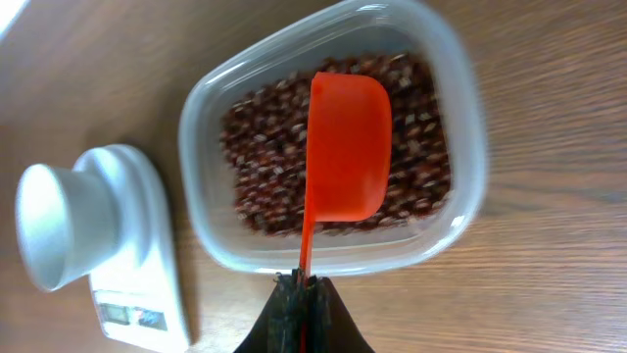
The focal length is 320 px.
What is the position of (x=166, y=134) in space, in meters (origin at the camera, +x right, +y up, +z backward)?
(-0.151, 0.043, -0.330)

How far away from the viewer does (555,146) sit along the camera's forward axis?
0.518 ft

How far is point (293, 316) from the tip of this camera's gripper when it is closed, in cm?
2.7

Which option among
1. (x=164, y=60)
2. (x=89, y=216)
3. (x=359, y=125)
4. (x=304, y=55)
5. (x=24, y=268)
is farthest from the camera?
(x=24, y=268)

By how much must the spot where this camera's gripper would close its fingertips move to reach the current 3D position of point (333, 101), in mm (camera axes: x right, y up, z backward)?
(8, 59, -10)

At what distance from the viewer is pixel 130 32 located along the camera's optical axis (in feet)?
1.173

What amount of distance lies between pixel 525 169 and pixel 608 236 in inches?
1.82

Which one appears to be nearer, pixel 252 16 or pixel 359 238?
pixel 359 238

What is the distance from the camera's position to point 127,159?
1.047ft

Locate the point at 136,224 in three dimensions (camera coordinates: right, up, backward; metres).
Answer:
(-0.166, -0.045, -0.301)

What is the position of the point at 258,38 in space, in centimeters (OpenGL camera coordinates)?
(-4.3, 11.2, -25.9)

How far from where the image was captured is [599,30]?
0.148 metres

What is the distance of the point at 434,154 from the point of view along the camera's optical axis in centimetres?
15.0

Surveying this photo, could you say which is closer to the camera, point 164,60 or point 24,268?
point 164,60

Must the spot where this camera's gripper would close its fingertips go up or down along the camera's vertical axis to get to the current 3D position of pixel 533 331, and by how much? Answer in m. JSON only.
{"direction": "down", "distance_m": 0.048}

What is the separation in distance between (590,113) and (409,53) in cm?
9.1

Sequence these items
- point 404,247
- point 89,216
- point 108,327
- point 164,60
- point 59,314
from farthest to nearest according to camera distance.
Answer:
point 59,314
point 108,327
point 164,60
point 89,216
point 404,247

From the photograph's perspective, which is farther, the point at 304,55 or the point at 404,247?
the point at 304,55

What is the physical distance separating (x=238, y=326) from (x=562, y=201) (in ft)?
0.856

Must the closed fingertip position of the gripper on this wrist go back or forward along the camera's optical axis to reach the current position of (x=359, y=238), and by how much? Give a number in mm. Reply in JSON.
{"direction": "forward", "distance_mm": 71}

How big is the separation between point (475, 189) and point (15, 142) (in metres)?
0.759

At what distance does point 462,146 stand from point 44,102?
0.618 metres

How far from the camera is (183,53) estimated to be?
0.310m

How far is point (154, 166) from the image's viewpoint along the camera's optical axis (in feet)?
1.126

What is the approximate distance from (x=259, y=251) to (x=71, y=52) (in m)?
0.454

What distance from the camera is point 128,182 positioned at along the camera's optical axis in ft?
0.999

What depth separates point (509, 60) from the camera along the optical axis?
16.6 centimetres
